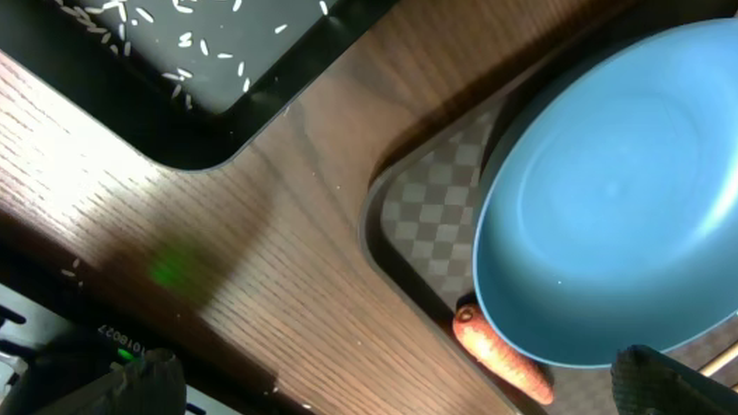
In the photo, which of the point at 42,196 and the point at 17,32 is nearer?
the point at 17,32

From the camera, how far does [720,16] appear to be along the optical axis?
224mm

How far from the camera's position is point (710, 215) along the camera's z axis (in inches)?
10.70

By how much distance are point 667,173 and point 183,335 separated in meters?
0.312

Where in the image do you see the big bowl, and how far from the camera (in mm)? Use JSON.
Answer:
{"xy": [644, 198], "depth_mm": 270}

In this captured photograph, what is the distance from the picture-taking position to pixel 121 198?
9.38 inches

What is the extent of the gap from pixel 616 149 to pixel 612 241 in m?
0.065

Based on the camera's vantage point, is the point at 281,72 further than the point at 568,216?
No

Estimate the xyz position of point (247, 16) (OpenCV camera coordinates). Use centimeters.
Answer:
(-5.2, -8.3, 20.1)

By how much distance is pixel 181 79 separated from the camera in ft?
0.692

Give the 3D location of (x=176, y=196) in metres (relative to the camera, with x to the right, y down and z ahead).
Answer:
(-0.100, -0.005, 0.241)

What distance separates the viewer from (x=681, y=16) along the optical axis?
0.729ft

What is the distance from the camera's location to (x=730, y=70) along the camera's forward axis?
0.222 m

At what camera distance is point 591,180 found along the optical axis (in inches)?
10.25

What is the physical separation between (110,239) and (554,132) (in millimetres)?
245

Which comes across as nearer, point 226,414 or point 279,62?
point 279,62

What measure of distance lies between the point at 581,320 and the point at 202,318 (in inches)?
9.42

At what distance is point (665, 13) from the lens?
0.221 meters
